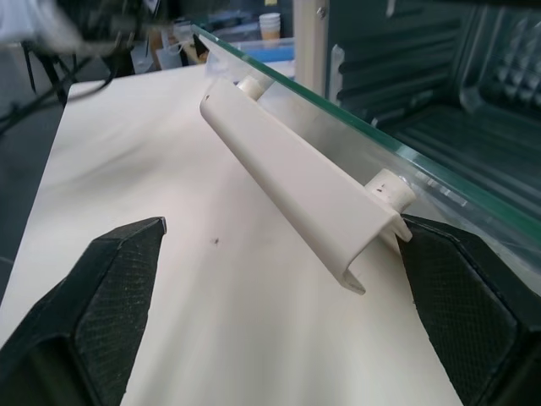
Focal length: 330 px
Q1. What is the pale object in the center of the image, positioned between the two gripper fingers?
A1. A door handle

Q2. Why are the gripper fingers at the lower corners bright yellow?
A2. They are black, not yellow.

Q3. Say the depth of point column 322, row 317. Use cm.
A3. 21.6cm

Q4. How far apart are the handle near column 296, row 182 and point column 322, row 317 in real space, point to point in cm?
A4. 14.1cm

Q5. Relative to the camera, is point column 210, row 274 nearer than point column 325, row 107? Answer yes or no.
A5. No

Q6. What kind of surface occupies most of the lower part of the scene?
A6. It is a smooth white tabletop.

Q7. Which is closer to the camera if you compare the handle near column 296, row 182 and point column 477, row 364?
A7. Point column 477, row 364

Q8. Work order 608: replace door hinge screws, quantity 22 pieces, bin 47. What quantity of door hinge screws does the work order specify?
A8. The work order specifies 22 pieces.

